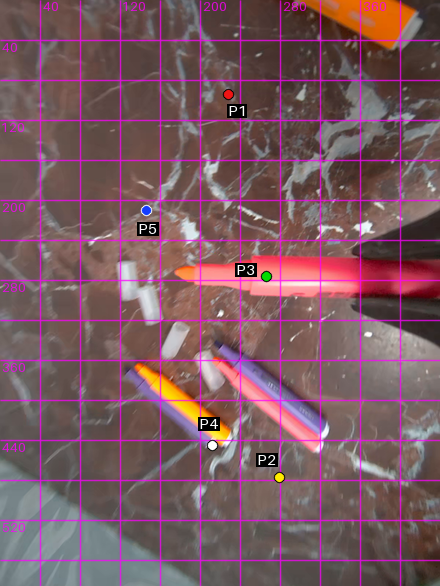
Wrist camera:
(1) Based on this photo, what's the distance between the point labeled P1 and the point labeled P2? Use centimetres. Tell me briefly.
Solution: I get 36.6cm.
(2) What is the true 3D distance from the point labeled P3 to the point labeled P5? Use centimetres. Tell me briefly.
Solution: Close to 16.8cm.
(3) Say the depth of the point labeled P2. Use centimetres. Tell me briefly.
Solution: Roughly 28.2cm from the viewpoint.
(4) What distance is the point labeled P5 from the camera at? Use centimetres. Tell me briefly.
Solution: Depth: 21.4cm.
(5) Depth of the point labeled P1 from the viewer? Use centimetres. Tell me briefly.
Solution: Somewhere near 16.5cm.
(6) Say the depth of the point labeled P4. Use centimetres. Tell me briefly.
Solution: I'd say 27.8cm.
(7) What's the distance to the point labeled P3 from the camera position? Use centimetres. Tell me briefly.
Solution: Close to 7.9cm.
